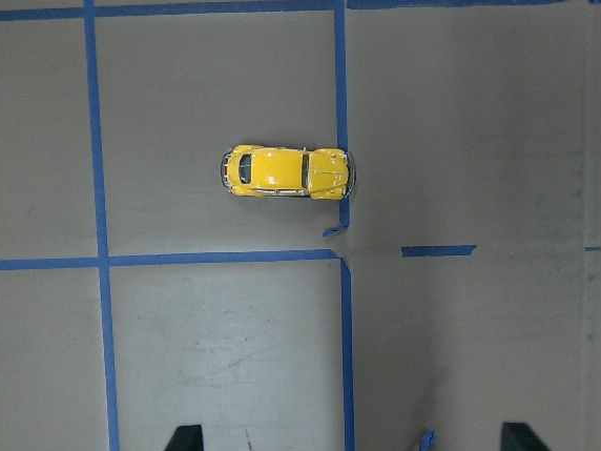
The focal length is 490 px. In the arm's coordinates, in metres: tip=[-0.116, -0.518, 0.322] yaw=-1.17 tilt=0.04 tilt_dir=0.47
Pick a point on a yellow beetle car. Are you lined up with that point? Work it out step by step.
Yellow beetle car: at (254, 170)
Going straight down, the gripper lands at: (330, 288)
Error right in the picture: about -0.069 m
Error up in the picture: about 0.114 m
Picture right, in the arm's axes = (cos(yaw), sin(yaw)) = (cos(-1.17), sin(-1.17)) = (0.390, -0.921)
Picture up, in the arm's axes = (-sin(yaw), cos(yaw)) = (0.921, 0.390)
Move = error right * picture right + error up * picture up = -0.069 * (0.390, -0.921) + 0.114 * (0.921, 0.390) = (0.078, 0.108) m
Goal = tip + move = (-0.116, -0.518) + (0.078, 0.108) = (-0.038, -0.410) m
Distance to move = sqrt(0.078^2 + 0.108^2) = 0.133 m
Lined up (within 0.02 m)? 0.133 >= 0.02, so no
